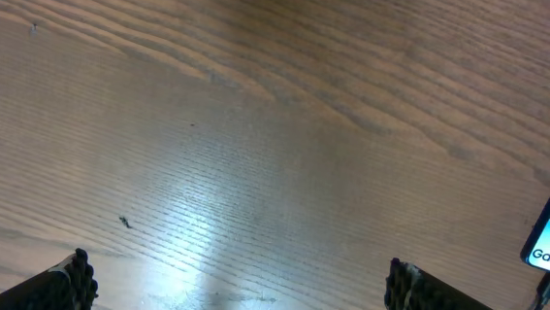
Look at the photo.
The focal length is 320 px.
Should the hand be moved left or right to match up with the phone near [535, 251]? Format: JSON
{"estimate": "right"}

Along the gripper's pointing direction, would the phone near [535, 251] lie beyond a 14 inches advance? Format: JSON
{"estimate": false}

